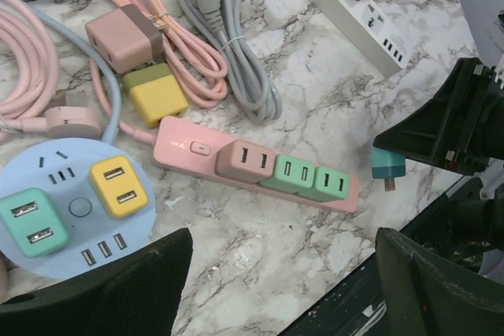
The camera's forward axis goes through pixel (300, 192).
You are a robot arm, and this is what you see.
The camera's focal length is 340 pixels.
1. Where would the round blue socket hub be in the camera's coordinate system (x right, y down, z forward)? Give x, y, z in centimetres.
(-18.4, -1.9, 24.9)
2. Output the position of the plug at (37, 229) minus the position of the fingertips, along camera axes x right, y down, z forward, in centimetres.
(-15.3, 0.4, 5.6)
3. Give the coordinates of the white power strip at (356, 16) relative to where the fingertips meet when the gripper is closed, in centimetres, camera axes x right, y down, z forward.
(7.8, -24.2, 28.0)
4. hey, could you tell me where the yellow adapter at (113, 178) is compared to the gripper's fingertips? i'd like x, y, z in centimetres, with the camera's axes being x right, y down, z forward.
(-12.0, -2.8, 8.1)
